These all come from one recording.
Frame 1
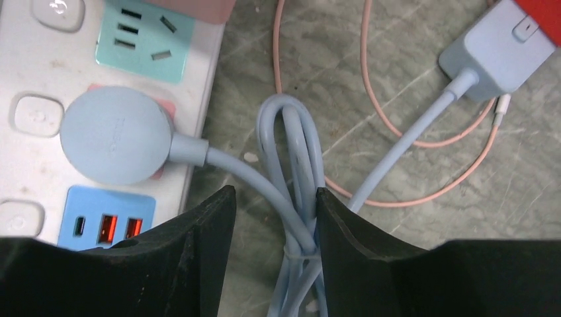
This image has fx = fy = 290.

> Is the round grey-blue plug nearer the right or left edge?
left
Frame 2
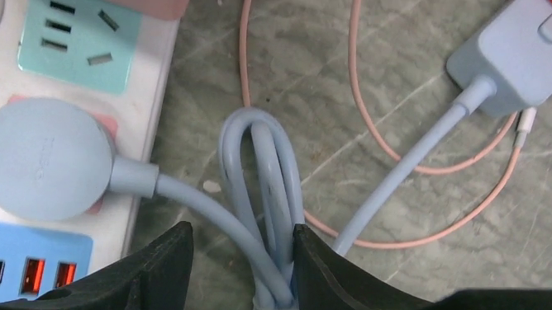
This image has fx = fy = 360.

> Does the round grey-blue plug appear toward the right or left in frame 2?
left
